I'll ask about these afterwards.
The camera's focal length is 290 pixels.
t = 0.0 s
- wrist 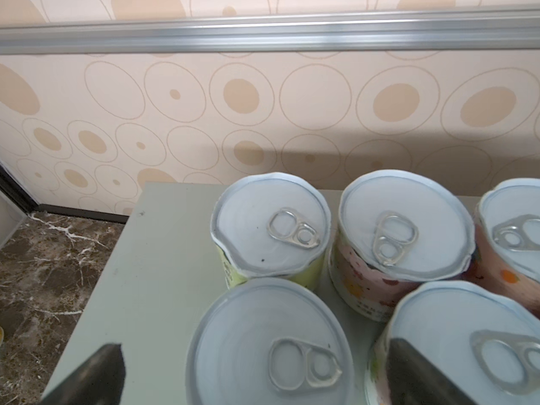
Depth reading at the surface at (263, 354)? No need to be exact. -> around 136 mm
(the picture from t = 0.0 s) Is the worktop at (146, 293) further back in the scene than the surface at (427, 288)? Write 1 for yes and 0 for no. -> 1
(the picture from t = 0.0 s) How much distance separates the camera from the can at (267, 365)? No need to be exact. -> around 133 mm
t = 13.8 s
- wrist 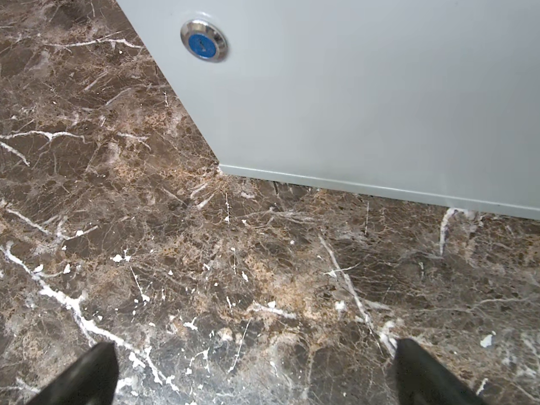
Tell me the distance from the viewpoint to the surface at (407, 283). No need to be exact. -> around 262 mm
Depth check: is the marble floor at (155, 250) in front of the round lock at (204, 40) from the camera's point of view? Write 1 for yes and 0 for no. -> 0
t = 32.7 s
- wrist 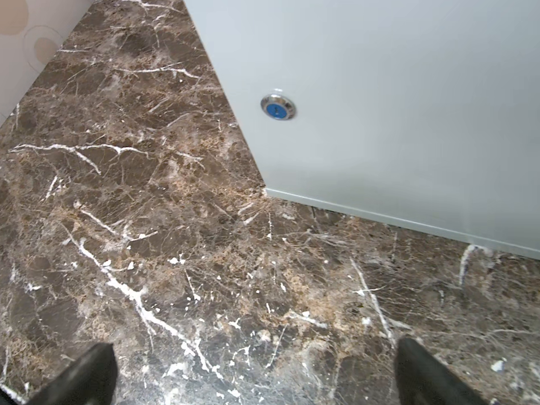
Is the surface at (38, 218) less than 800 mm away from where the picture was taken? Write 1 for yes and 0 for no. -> 1
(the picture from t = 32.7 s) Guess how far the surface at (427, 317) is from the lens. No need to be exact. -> around 299 mm
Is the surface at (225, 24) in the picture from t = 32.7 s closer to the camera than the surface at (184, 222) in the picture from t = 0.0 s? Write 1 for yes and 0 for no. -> 1
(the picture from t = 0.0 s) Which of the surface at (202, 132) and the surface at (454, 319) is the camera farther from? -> the surface at (202, 132)
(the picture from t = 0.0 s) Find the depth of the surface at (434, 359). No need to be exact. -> around 133 mm
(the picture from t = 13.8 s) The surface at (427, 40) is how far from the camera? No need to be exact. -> around 131 mm
